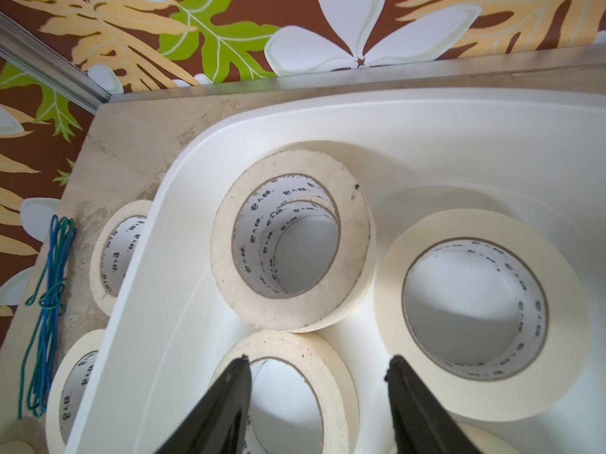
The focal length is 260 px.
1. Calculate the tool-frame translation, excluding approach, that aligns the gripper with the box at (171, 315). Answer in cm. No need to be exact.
left: 12; down: 7
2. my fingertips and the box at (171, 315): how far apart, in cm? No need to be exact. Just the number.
17
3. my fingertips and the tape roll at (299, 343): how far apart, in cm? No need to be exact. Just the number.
9
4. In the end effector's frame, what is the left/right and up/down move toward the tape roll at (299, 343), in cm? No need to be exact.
left: 1; down: 7
